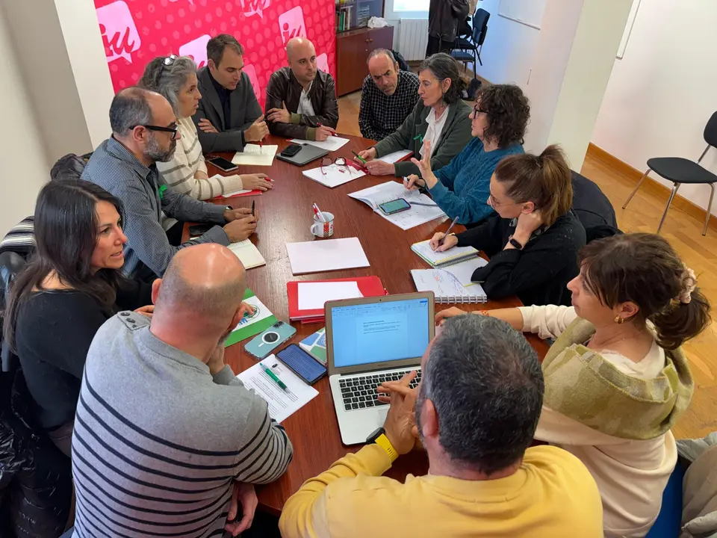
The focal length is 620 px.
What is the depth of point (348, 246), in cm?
242.4
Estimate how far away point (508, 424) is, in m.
1.211
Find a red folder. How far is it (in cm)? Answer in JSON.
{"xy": [319, 313], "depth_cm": 204.2}
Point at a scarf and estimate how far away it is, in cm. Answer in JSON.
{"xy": [612, 388], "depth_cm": 149.8}
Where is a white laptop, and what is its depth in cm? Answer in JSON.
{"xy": [373, 354], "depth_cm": 181.4}
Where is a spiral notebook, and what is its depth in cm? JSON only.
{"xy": [447, 287], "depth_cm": 219.8}
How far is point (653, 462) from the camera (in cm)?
160.6
